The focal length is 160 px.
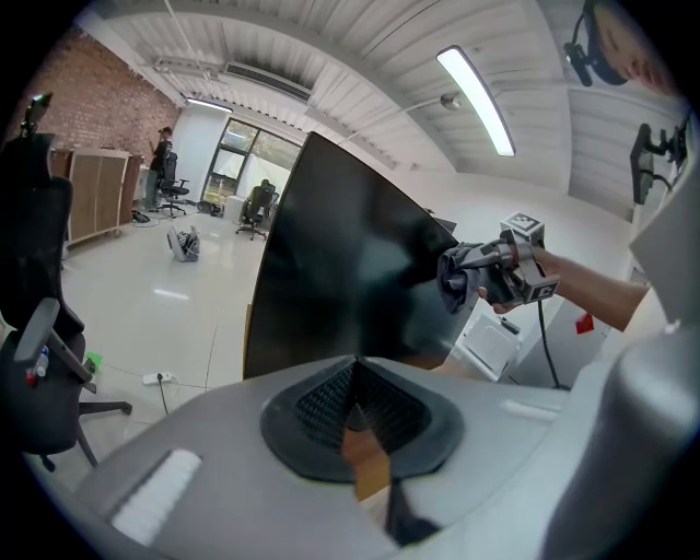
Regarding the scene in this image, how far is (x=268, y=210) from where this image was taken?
2824 millimetres

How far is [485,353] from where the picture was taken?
2.427 ft

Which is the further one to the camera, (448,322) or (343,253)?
(448,322)

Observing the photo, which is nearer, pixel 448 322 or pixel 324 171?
pixel 324 171

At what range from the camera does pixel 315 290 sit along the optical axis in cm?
16.1

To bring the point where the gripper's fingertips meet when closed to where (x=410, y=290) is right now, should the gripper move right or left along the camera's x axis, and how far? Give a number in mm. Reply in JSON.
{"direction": "right", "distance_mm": 84}

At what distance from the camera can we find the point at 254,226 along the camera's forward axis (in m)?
2.95

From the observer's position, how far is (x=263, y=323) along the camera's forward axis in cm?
14.2

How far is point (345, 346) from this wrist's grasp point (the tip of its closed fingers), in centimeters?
10.8

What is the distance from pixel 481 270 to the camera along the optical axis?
0.25 m

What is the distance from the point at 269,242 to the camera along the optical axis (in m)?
0.12

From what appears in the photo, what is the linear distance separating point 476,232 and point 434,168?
1.57 meters

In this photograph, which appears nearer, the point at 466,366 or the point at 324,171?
the point at 324,171

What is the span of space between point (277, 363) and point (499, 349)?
1.06m

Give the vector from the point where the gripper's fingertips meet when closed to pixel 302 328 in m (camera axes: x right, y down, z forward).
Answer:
(-0.059, -0.001, 0.057)

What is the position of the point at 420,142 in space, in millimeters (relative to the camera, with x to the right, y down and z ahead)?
(1128, -2212, 2124)

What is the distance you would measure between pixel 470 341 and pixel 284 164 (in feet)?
16.98

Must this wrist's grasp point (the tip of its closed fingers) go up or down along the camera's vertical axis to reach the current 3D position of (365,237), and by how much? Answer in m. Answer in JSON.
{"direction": "up", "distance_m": 0.097}

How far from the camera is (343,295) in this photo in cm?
18.2

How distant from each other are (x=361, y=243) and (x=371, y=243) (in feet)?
0.04

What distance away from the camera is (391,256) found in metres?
0.20

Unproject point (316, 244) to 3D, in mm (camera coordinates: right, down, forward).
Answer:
(-31, -31, 146)

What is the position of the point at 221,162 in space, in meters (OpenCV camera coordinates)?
(-3.289, -2.975, 3.059)

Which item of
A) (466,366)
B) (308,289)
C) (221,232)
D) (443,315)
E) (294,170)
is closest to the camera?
(294,170)

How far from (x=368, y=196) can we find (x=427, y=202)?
2.91 meters

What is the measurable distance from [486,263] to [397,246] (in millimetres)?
167

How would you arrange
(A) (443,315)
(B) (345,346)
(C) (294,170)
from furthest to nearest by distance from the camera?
(A) (443,315), (B) (345,346), (C) (294,170)
